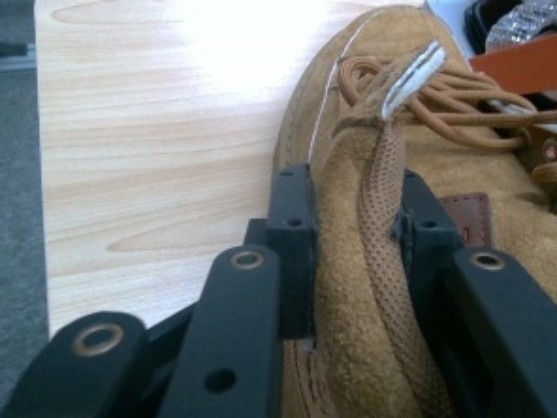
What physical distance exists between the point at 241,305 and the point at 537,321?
4.5cm

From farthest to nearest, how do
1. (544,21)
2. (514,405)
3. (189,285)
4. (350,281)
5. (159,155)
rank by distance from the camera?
(544,21)
(159,155)
(189,285)
(350,281)
(514,405)

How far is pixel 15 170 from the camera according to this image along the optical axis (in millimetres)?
891

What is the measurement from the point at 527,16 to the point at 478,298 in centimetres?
28.3

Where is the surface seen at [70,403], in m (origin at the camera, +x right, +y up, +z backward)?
(-0.025, -0.024, -0.052)

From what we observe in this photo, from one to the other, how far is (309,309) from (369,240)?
19 millimetres

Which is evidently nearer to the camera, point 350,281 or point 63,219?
point 350,281

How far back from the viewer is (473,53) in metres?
0.291

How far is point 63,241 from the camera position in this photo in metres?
0.206

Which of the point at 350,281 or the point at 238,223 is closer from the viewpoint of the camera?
the point at 350,281

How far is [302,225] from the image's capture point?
8.3 cm

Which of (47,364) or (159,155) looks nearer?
(47,364)

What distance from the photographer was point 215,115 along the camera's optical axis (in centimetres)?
25.1

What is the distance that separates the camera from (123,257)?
20.6cm

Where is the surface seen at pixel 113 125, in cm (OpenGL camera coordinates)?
(-9.2, 4.8, -24.0)

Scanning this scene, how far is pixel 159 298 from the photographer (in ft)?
0.652

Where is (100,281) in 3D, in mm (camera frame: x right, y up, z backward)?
(-83, -34, -200)

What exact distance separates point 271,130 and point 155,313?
123 millimetres

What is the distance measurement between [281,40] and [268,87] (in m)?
0.047

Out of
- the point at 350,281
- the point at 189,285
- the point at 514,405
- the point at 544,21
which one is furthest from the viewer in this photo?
the point at 544,21

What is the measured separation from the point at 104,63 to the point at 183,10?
0.229ft

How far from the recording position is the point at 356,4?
0.318m

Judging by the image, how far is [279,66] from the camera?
0.277 meters
